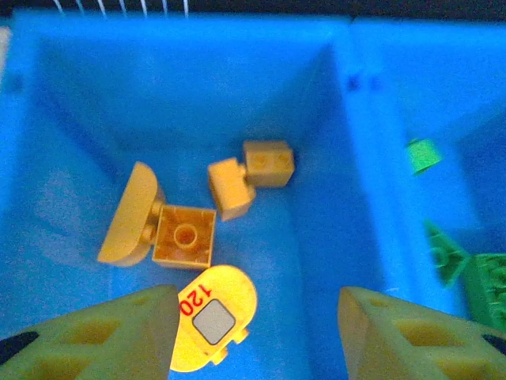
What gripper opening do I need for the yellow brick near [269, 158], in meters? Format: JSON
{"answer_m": 0.033}
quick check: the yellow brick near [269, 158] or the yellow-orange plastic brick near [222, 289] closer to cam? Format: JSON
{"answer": "yellow-orange plastic brick"}
